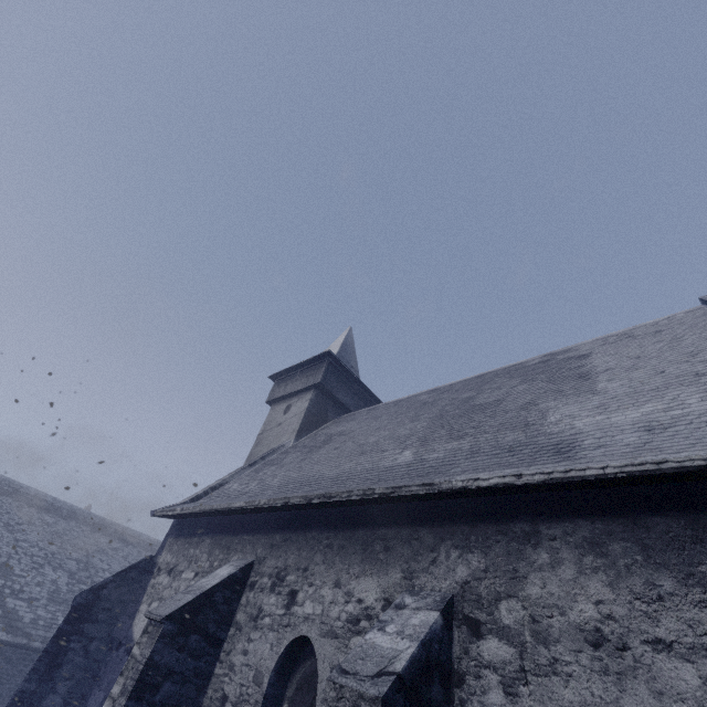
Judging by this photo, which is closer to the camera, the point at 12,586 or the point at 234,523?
the point at 234,523

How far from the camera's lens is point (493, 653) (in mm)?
3604

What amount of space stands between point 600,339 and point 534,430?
567cm

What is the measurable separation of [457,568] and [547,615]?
1.06 meters

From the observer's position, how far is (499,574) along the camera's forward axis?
4.01 metres

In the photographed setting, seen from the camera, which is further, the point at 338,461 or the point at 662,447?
the point at 338,461

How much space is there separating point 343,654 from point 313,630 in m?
0.68

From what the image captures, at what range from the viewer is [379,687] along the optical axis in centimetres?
310

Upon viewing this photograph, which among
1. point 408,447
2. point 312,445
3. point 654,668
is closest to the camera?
point 654,668

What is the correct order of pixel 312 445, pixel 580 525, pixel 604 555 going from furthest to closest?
1. pixel 312 445
2. pixel 580 525
3. pixel 604 555

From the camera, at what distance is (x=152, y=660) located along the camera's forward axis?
5297 millimetres

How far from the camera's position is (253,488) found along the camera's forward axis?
931cm

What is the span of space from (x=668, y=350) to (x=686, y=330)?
1247 millimetres

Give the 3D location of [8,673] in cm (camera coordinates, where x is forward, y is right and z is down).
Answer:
(1501, -1466, 1358)

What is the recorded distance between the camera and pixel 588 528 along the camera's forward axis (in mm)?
3748

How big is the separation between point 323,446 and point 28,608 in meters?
18.0

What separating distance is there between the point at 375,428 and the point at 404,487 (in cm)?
554

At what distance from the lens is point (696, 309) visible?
8414mm

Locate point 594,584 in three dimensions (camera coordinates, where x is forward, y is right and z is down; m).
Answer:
(3.43, 2.34, 2.25)

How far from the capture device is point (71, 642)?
8164mm

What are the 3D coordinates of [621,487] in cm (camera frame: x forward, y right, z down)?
(379, 287, 144)

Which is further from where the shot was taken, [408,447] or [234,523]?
[234,523]

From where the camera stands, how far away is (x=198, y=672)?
5.66m
